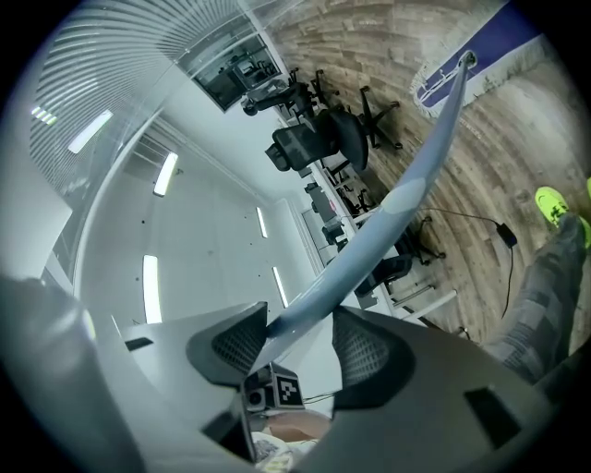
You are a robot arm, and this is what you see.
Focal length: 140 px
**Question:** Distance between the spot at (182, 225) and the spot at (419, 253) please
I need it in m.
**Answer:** Taking depth into account, the spot at (182, 225) and the spot at (419, 253) are 4.33 m apart.

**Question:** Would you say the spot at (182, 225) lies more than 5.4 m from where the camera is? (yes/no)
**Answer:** No

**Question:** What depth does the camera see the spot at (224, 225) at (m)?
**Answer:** The distance from the camera to the spot at (224, 225) is 3.80 m.

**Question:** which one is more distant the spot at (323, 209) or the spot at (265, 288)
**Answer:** Of the spot at (323, 209) and the spot at (265, 288), the more remote from the camera is the spot at (265, 288).

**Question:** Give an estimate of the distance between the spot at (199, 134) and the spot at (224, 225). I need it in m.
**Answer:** The 3D distance between the spot at (199, 134) and the spot at (224, 225) comes to 2.70 m.

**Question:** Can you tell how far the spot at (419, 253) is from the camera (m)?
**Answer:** From the viewpoint of this photo, the spot at (419, 253) is 1.37 m away.

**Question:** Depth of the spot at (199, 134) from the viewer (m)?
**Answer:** In camera coordinates, the spot at (199, 134) has a depth of 2.71 m.

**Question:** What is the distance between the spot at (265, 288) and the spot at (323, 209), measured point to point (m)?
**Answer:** The 3D distance between the spot at (265, 288) and the spot at (323, 209) comes to 3.14 m.

